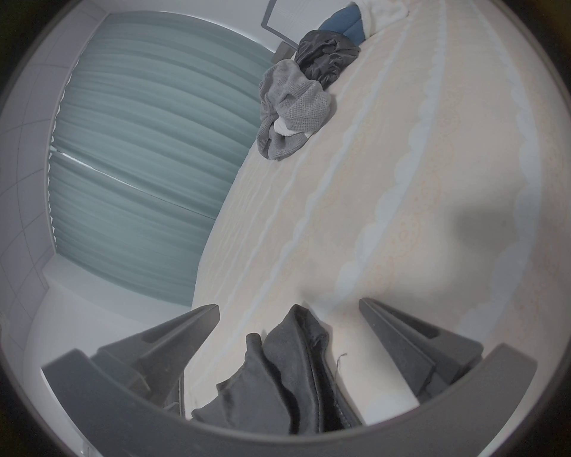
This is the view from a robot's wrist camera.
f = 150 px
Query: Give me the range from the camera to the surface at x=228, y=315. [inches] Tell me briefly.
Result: 10.0 inches.
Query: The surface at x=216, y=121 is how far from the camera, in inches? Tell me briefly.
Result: The camera is 44.6 inches from the surface at x=216, y=121.
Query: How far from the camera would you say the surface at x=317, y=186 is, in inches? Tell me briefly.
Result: It's 6.4 inches away.
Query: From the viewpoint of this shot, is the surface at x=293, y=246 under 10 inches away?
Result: Yes.
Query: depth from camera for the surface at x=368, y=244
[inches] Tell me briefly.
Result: 3.6 inches or so.
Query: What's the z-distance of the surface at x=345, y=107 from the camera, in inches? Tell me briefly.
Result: That's 6.6 inches.
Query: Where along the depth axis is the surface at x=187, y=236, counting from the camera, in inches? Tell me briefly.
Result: Approximately 61.0 inches.
